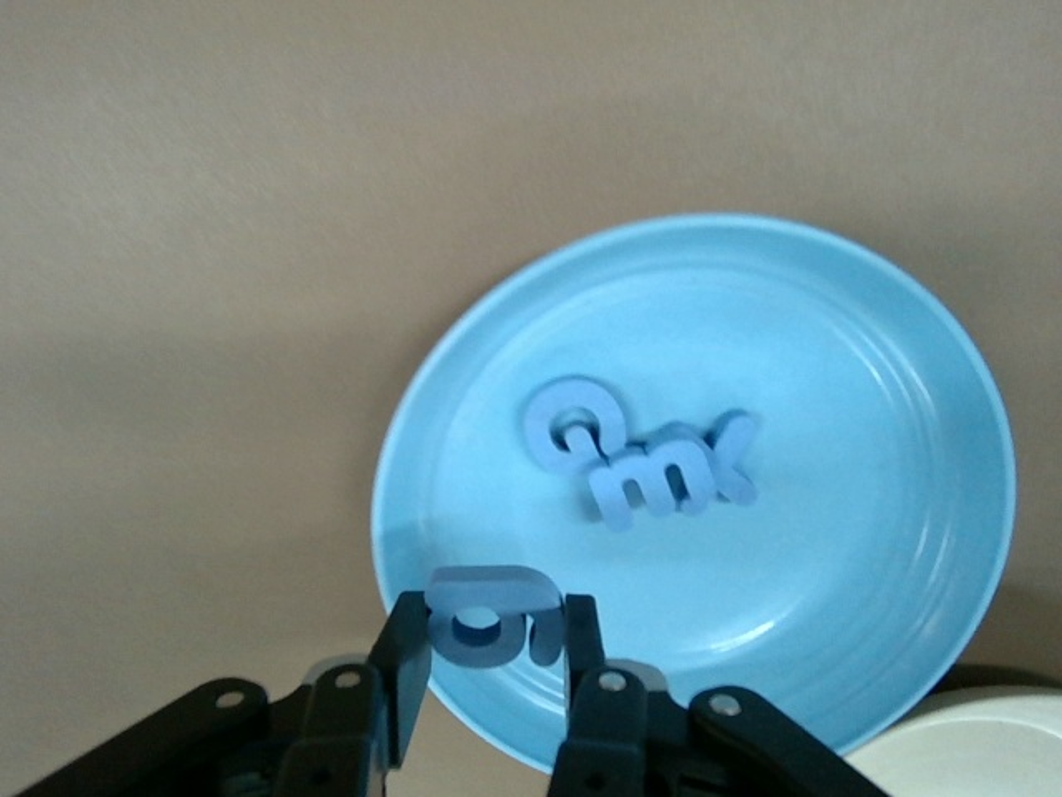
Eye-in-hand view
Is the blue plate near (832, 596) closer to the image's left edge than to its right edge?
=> no
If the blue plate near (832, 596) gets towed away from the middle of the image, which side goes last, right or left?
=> left
